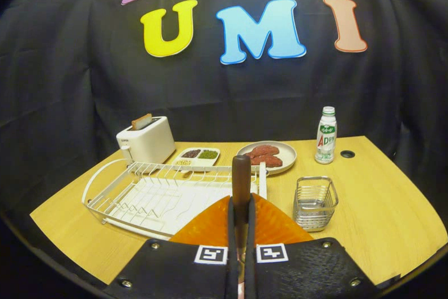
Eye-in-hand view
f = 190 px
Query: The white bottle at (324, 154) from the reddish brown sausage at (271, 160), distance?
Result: Approximately 6.8 inches.
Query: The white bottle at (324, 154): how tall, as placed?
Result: Approximately 7.5 inches.
